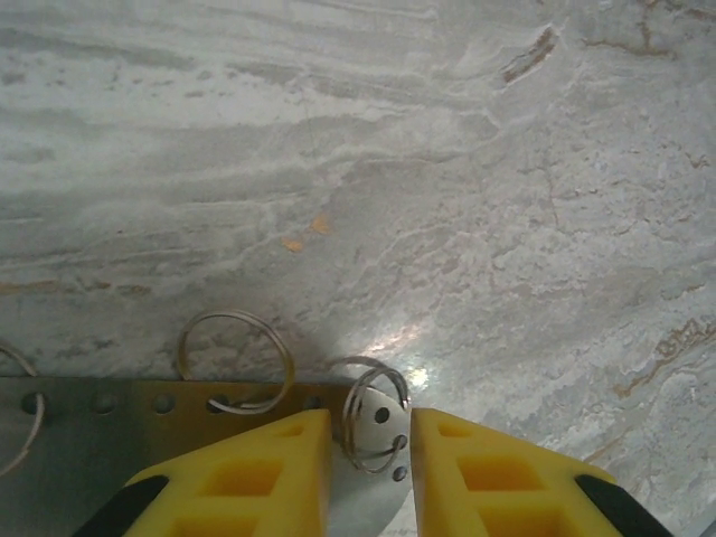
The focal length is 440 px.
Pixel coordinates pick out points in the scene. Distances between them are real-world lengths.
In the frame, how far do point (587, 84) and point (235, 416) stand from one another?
5.25 inches

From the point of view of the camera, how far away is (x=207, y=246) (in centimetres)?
8.6

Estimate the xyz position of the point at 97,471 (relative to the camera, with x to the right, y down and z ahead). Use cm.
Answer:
(-5.0, 3.8, 8.1)

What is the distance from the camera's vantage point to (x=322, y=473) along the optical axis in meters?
0.08

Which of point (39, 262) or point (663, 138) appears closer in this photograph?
point (39, 262)

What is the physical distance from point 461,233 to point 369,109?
39 mm

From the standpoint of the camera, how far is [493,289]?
121mm

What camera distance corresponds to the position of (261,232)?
91mm

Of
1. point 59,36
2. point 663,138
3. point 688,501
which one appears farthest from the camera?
point 688,501

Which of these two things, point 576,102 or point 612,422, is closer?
point 576,102

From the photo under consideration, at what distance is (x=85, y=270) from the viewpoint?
0.08 metres

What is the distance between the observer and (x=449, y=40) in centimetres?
10.7

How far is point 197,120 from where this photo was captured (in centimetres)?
8.3

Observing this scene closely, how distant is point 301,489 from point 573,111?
4.90 inches

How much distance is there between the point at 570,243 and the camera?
0.436 feet

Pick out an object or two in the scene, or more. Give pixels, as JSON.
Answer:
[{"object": "silvery keyring", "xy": [40, 408]}]

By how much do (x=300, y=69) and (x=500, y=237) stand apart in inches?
2.64

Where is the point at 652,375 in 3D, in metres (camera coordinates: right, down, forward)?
(0.106, 0.039, 0.159)
